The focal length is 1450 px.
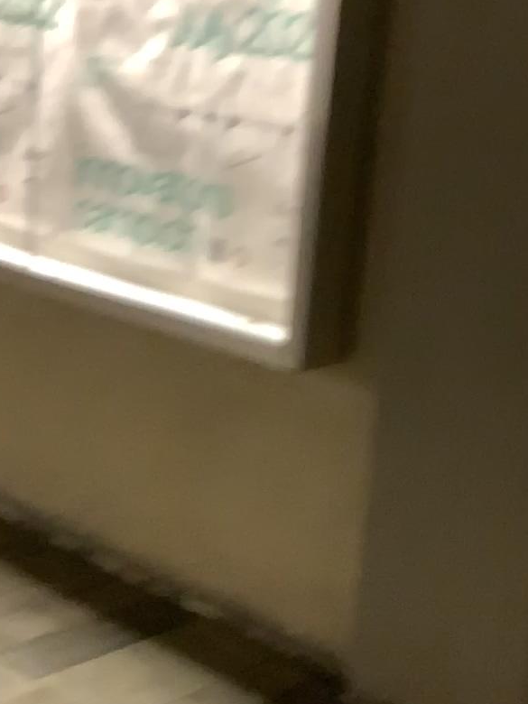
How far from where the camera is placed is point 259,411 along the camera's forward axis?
3.35 m

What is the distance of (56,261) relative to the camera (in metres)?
3.71

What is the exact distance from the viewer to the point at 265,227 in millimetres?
3229

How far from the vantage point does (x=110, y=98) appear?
350 centimetres

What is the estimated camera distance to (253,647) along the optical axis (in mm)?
3403

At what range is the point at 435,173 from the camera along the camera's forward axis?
113 inches

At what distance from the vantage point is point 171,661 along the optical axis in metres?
3.38

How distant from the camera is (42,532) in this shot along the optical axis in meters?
3.91

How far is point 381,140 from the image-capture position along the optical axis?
300 centimetres
